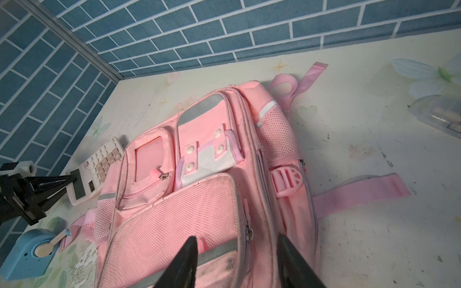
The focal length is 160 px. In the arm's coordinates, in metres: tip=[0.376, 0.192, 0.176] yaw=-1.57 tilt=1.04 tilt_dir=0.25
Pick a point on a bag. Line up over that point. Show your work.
Bag: at (240, 206)
Where the gripper would land: (265, 246)
Error right in the picture ≈ -0.017 m
Error up in the picture ≈ 0.034 m
Picture right, in the arm's axes = (cos(yaw), sin(yaw)) = (cos(-1.57), sin(-1.57)) = (0.001, -1.000)
Picture up, in the arm's axes = (-sin(yaw), cos(yaw)) = (1.000, 0.001)
Move = error right * picture right + error up * picture up = -0.017 * (0.001, -1.000) + 0.034 * (1.000, 0.001) = (0.034, 0.017) m
New position = tip + move = (0.376, 0.192) + (0.034, 0.017) = (0.410, 0.209) m
Length of the move = sqrt(0.034^2 + 0.017^2) = 0.038 m
Lined up already (within 0.02 m)? 0.038 >= 0.02, so no
